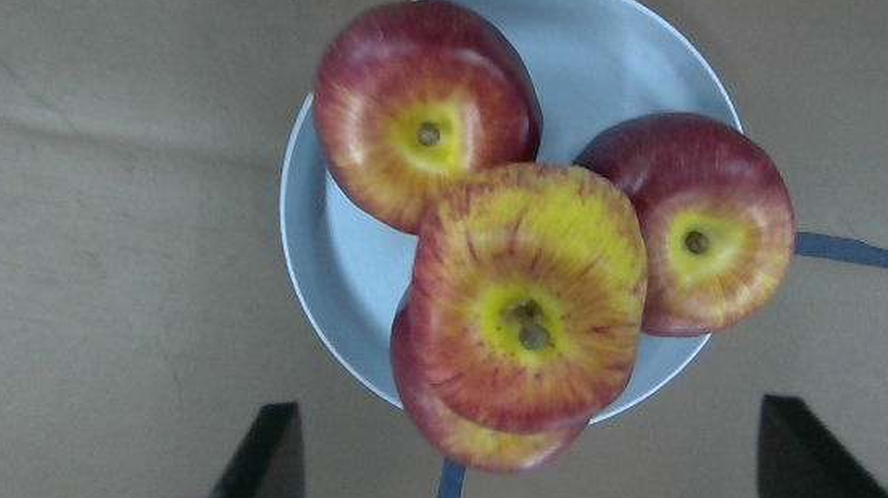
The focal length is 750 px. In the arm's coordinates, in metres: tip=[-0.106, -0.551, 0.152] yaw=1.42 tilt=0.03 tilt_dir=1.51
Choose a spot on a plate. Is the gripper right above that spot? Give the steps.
Plate: at (605, 60)
Going straight down, the gripper lands at: (517, 372)
Error right in the picture ≈ 0.044 m
Error up in the picture ≈ 0.075 m
Picture right, in the arm's axes = (cos(yaw), sin(yaw)) = (cos(1.42), sin(1.42)) = (0.150, 0.989)
Picture up, in the arm's axes = (-sin(yaw), cos(yaw)) = (-0.989, 0.150)
Move = error right × picture right + error up × picture up = 0.044 × (0.150, 0.989) + 0.075 × (-0.989, 0.150) = (-0.068, 0.055) m
New position = tip + move = (-0.106, -0.551) + (-0.068, 0.055) = (-0.174, -0.496) m
Length of the move = √((-0.068)² + 0.055²) = 0.087 m
Lined up (within 0.02 m)? 0.087 ≥ 0.02, so no
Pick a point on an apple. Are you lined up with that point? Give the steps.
Apple: at (426, 100)
Going straight down, the gripper lands at: (517, 372)
Error right in the picture ≈ -0.023 m
Error up in the picture ≈ 0.064 m
Picture right, in the arm's axes = (cos(yaw), sin(yaw)) = (cos(1.42), sin(1.42)) = (0.150, 0.989)
Picture up, in the arm's axes = (-sin(yaw), cos(yaw)) = (-0.989, 0.150)
Move = error right × picture right + error up × picture up = -0.023 × (0.150, 0.989) + 0.064 × (-0.989, 0.150) = (-0.067, -0.013) m
New position = tip + move = (-0.106, -0.551) + (-0.067, -0.013) = (-0.173, -0.564) m
Length of the move = √((-0.067)² + (-0.013)²) = 0.068 m
Lined up (within 0.02 m)? 0.068 ≥ 0.02, so no
